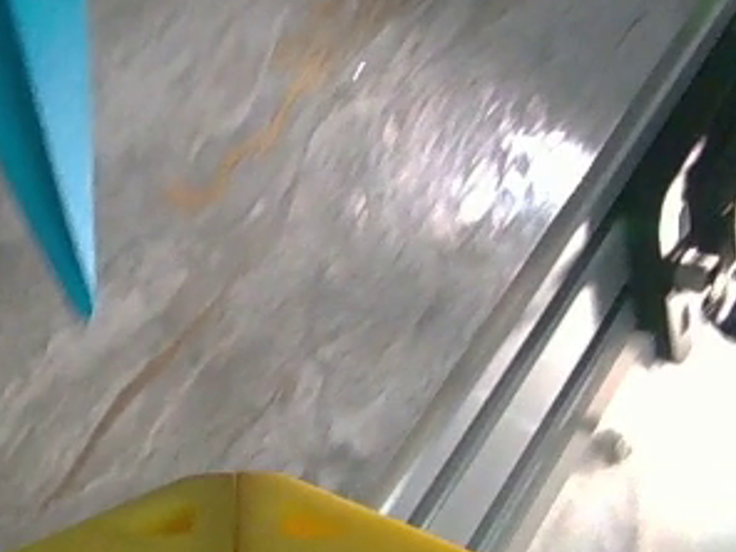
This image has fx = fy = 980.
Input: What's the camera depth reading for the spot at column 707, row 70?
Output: 28.3 cm
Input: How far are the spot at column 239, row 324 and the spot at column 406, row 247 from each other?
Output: 4.4 cm
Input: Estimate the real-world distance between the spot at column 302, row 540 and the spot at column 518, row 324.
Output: 15.2 cm
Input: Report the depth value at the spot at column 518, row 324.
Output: 22.6 cm
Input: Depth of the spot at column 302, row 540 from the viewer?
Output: 7.8 cm
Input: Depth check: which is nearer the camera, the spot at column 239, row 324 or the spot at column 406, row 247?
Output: the spot at column 239, row 324
